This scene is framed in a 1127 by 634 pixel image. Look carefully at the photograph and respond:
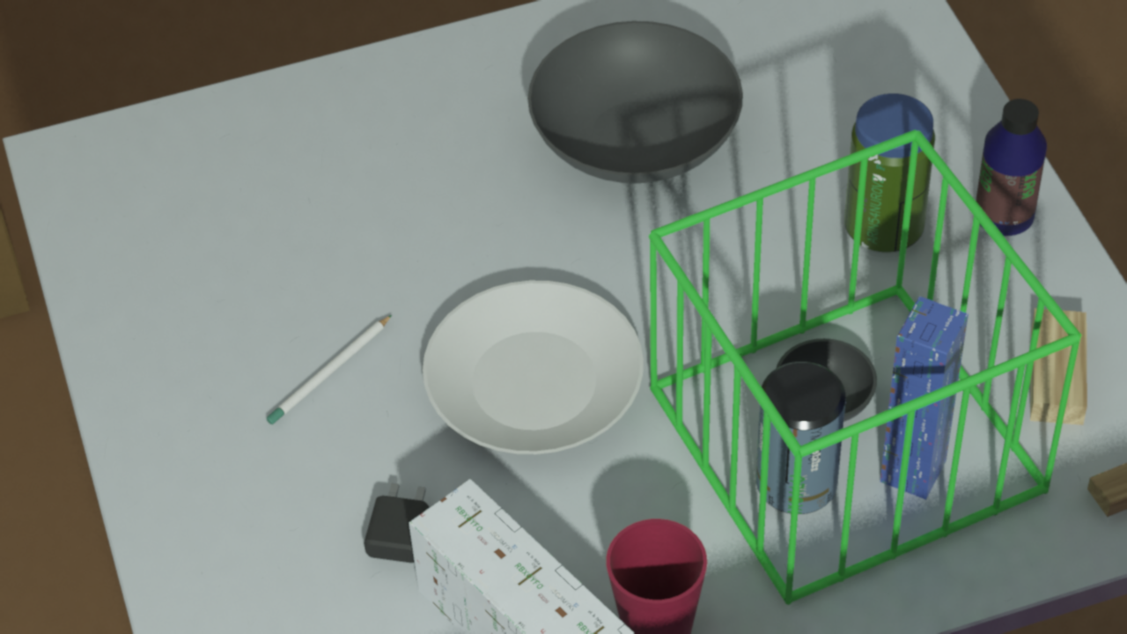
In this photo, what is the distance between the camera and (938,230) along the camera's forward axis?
77.91 inches

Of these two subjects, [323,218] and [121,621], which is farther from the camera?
[121,621]

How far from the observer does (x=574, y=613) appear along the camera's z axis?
5.910 ft

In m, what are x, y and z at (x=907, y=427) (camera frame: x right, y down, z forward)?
(0.253, 0.081, 1.803)

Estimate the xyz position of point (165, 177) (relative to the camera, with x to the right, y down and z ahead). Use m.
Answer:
(-0.361, -0.127, 2.223)

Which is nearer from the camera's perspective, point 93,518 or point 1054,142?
point 93,518

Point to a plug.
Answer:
(394, 526)

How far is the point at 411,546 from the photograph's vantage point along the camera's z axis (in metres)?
1.931

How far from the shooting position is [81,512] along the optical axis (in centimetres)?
301.7

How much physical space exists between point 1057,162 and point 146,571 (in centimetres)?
175.6

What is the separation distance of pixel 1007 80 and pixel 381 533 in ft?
5.752

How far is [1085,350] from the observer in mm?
2031

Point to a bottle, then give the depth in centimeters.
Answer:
(1012,168), 208.0 centimeters

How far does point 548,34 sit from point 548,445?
1.629 ft

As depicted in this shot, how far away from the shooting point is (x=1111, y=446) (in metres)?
2.000

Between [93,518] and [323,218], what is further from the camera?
[93,518]

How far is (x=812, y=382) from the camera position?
1897 millimetres

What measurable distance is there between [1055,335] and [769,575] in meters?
0.333

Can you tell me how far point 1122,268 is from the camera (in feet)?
10.534
